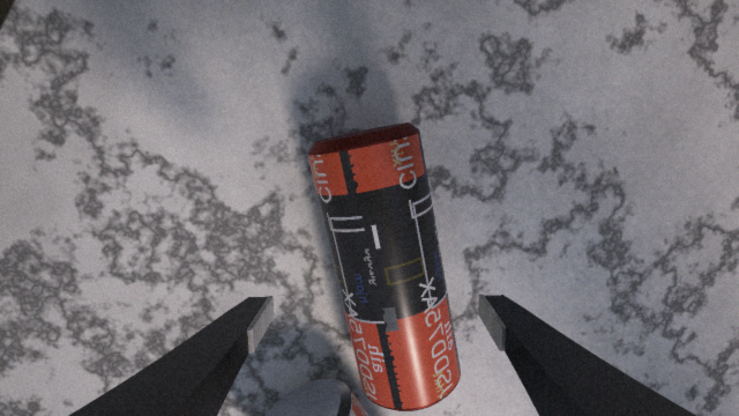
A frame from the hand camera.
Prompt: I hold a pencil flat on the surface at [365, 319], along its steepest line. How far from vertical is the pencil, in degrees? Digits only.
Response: 49

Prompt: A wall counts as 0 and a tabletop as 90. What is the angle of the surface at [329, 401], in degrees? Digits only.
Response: 0

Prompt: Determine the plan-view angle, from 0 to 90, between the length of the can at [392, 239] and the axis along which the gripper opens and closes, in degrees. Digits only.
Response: 79

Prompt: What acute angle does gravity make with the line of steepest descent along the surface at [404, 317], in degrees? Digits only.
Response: 90

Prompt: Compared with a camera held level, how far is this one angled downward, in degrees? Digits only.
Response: 77

